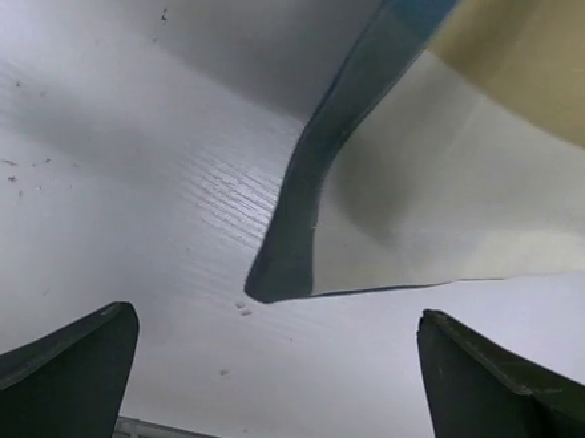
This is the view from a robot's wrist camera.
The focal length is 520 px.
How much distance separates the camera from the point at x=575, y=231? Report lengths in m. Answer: About 0.241 meters.
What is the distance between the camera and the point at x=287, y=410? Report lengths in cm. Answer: About 27.1 centimeters.
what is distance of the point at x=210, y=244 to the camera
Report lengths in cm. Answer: About 20.1 centimeters.
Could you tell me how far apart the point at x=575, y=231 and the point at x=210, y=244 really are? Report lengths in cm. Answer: About 16.7 centimeters.
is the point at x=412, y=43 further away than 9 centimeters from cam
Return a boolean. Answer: True
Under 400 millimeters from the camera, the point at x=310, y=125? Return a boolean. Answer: True
